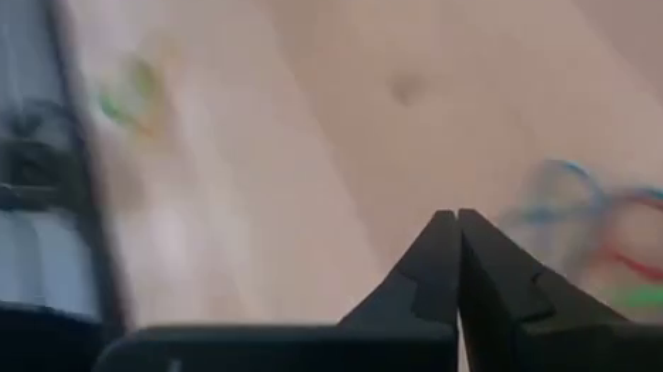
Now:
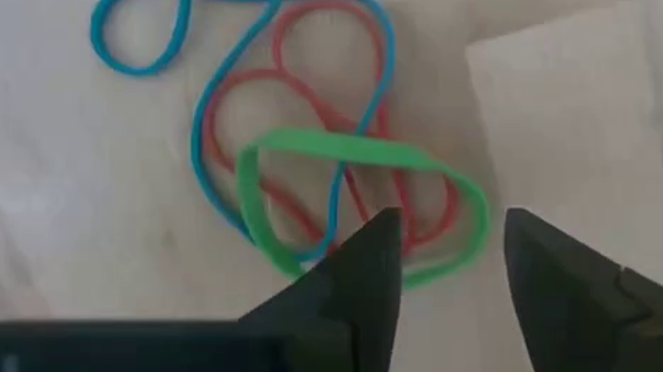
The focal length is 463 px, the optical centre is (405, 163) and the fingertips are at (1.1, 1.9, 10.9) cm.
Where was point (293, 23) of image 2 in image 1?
[613, 221]
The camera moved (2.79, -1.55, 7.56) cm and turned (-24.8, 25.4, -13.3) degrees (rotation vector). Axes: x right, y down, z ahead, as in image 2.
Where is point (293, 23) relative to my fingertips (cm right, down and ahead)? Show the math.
Match in image 1: (613, 221)
Lens distortion: small
With the camera's turn undone = (613, 221) rotated by (24.8, -25.4, 13.3) degrees = (402, 39)
Disparity in x = 402 - 293 = 109 px
Pixels from centre = 402 - 405 = -3 px
Depth = (focal length · move right - pixels from centre · move ahead) / disparity = (463 · 2.79 - (-3) · 7.56) / 109 = (1291.77 - (-22.68)) / 109 = 1314.45 / 109 = 12.1 cm
Right of the camera = (x - centre x) · depth / focal length = (293 - 405) · 12.1 / 463 = -2.9 cm
Down from the camera = (y - centre y) · depth / focal length = (23 - 163) · 12.1 / 463 = -3.7 cm
Offset = (right, down, depth) - fingertips = (-2.9, -3.7, 12.1) - (1.1, 1.9, 10.9) = (-4.0, -5.6, 1.2) cm
Between the fingers? no
